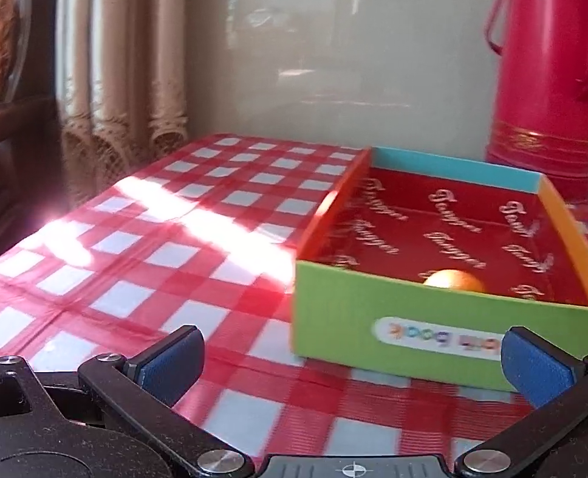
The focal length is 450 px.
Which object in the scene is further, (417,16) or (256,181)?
(417,16)

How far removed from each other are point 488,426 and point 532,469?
153mm

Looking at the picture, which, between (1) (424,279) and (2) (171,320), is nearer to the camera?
(2) (171,320)

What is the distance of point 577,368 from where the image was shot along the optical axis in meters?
0.087

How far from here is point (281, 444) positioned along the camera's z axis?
0.613 feet

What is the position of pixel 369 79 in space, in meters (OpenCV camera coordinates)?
(0.108, -0.234, 0.634)

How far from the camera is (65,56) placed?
587mm

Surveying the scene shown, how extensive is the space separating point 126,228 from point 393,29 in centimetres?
46.2

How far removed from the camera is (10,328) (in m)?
0.243

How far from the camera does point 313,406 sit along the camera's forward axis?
0.208 metres

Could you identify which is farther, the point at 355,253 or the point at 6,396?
the point at 355,253

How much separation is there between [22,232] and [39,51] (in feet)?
0.998

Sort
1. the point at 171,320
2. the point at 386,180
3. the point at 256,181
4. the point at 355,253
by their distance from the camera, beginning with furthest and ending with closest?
1. the point at 256,181
2. the point at 386,180
3. the point at 355,253
4. the point at 171,320

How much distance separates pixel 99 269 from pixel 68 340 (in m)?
0.082

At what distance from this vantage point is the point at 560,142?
44.5 cm

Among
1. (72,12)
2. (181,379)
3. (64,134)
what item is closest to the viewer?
(181,379)

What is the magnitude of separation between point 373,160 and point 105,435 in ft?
1.260

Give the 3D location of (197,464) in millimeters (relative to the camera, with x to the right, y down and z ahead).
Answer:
(-16, 35, 63)

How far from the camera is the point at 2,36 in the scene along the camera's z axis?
0.611m

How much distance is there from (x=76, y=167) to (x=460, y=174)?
563mm

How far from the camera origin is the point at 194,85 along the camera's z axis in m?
0.721

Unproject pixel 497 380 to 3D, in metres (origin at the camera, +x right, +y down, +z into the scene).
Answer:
(0.101, 0.073, 0.207)

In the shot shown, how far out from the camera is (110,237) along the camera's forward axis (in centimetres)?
36.0
